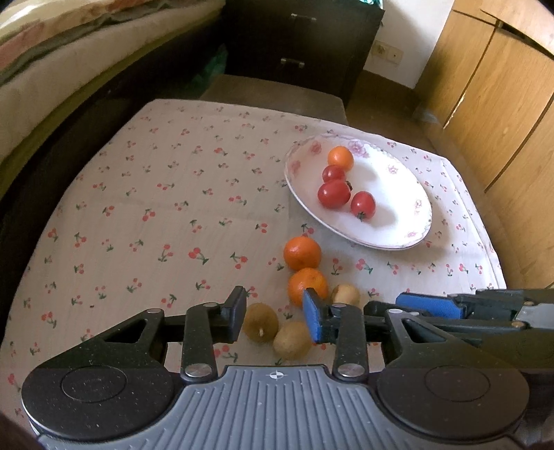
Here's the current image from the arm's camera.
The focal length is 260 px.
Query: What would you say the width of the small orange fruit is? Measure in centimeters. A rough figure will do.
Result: About 3 cm.
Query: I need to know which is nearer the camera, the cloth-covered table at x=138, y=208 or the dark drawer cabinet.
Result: The cloth-covered table.
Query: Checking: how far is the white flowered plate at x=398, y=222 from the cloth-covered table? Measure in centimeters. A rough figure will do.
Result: About 29 cm.
